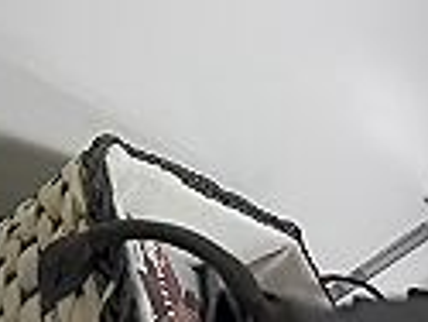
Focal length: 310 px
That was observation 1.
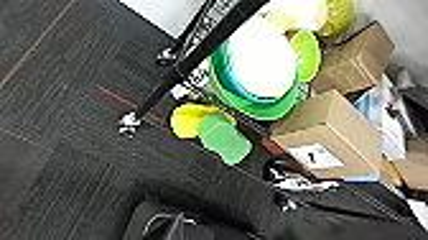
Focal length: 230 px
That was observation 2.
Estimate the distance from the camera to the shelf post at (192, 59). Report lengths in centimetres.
Roughly 36.3 cm
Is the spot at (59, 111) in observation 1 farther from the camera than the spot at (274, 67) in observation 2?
No
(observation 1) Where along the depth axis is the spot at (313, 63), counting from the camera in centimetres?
Roughly 43.1 cm
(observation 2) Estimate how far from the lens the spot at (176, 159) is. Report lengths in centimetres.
Roughly 98.5 cm
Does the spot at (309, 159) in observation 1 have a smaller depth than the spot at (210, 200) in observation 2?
Yes
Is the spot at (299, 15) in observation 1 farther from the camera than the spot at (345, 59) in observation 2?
No
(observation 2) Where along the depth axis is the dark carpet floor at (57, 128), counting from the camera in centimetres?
Roughly 79.8 cm
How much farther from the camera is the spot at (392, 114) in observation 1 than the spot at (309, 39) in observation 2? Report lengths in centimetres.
8.5 cm
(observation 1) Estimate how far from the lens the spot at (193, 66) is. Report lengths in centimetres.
Roughly 35.4 cm
